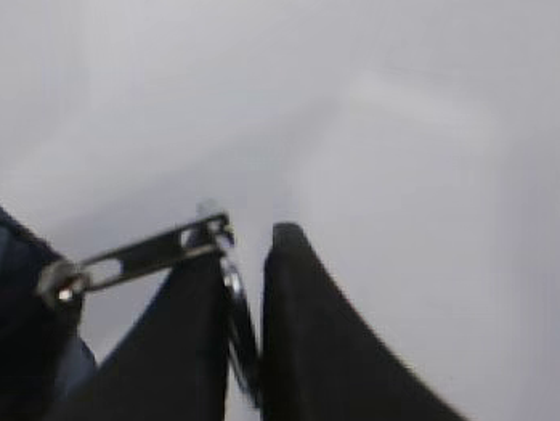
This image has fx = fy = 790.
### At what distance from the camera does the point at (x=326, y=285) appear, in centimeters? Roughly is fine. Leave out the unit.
10

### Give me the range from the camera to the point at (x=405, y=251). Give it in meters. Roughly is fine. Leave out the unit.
0.31

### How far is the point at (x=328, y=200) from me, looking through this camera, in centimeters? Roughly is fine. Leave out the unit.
31

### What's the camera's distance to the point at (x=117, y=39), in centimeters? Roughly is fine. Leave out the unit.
32

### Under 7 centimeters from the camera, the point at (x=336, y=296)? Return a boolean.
false

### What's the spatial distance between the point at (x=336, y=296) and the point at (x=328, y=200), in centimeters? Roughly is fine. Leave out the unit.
22

